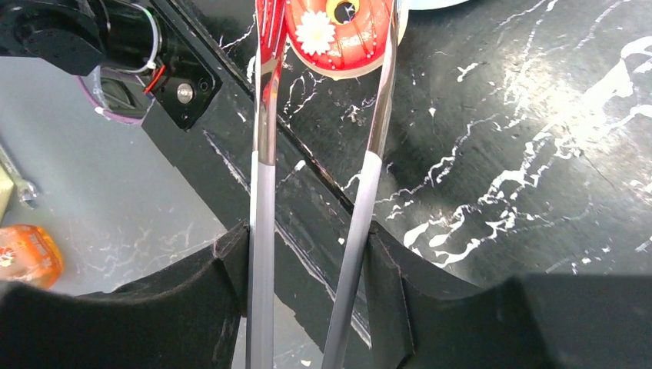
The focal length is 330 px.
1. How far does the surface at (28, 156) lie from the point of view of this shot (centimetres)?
roughly 48.3 cm
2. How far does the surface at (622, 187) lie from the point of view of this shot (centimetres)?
roughly 21.0 cm
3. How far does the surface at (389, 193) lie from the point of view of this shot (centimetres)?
roughly 27.2 cm
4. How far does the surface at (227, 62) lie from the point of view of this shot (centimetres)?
roughly 31.5 cm
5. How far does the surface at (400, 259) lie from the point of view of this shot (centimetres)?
roughly 9.5 cm
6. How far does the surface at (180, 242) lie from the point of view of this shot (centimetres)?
roughly 38.0 cm
